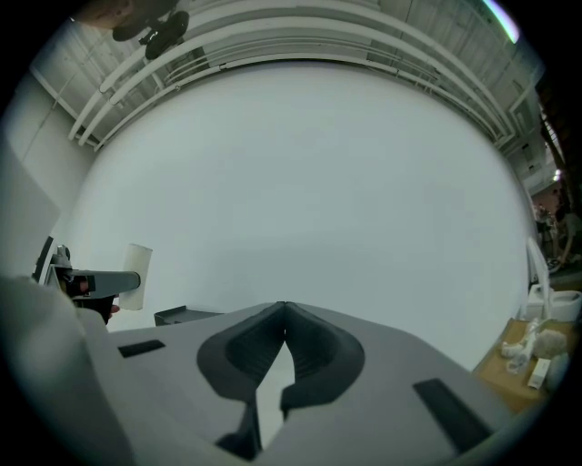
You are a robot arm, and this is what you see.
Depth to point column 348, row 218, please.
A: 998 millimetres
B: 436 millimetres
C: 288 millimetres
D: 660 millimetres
C

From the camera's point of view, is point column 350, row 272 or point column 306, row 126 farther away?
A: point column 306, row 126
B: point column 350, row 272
A

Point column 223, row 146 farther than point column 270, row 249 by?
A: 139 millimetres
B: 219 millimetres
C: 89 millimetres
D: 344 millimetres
C

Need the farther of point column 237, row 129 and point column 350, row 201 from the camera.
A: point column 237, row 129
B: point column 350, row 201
A

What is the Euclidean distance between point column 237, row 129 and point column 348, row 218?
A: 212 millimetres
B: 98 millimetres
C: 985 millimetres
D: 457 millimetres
D

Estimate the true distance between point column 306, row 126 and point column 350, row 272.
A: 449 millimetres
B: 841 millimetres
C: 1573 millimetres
A

